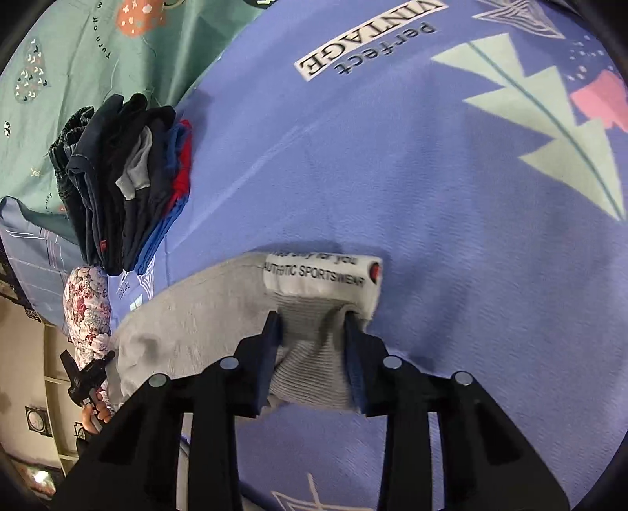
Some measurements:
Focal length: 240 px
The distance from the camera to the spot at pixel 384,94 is 13.9 cm.
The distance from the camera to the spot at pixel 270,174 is 19.1 cm.
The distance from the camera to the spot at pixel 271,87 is 20.5 cm.
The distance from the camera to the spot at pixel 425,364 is 9.6 cm.
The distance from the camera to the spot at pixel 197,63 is 28.8 cm.
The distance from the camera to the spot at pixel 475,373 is 8.1 cm.
